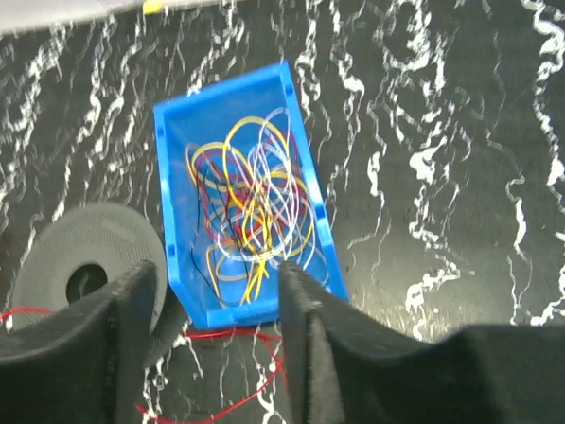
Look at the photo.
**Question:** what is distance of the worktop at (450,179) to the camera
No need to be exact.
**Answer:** 47 cm

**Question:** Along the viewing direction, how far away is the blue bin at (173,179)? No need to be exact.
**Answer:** 41 cm

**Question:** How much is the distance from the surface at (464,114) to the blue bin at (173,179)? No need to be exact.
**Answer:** 33 cm

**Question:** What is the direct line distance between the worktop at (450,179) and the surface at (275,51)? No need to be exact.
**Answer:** 29 cm

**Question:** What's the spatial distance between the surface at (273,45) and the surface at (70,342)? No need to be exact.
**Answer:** 58 cm

